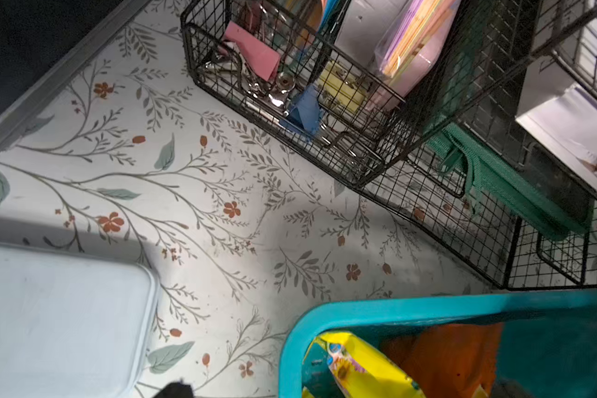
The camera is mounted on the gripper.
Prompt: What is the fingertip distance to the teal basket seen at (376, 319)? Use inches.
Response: 4.2 in

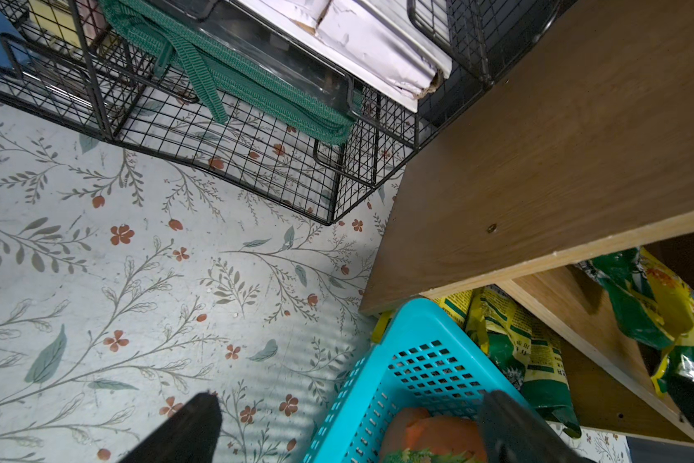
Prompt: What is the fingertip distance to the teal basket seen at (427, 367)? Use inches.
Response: 7.8 in

